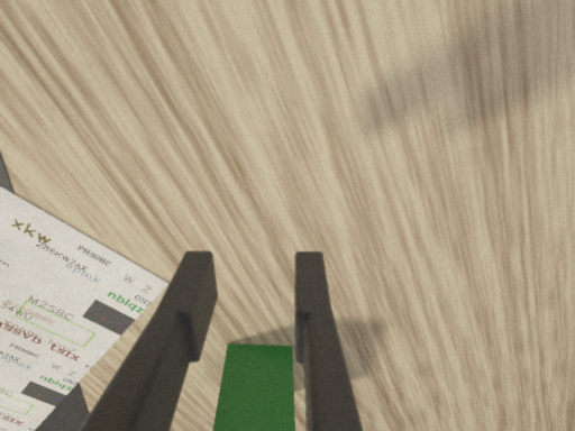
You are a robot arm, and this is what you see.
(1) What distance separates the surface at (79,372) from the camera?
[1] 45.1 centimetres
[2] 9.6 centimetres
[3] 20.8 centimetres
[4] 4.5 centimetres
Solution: 3
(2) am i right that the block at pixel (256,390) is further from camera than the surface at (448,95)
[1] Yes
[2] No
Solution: 1
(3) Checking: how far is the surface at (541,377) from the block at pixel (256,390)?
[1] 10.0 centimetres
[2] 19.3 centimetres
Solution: 2
